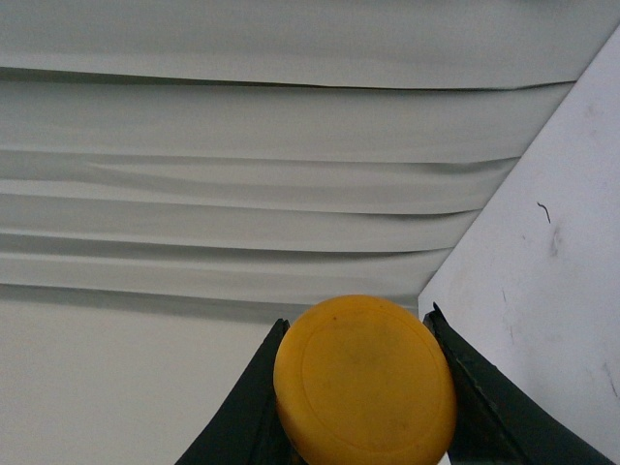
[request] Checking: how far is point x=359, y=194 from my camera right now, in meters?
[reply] I'd say 0.507 m.
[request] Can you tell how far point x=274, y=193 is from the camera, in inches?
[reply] 19.7 in.
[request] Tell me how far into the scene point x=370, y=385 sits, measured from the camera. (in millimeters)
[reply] Point x=370, y=385 sits about 71 mm away.
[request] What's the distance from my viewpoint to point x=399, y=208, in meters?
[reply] Around 0.541 m.
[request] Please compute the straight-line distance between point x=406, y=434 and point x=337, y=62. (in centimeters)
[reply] About 31.5 cm apart.
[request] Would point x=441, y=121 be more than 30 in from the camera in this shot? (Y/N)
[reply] N.
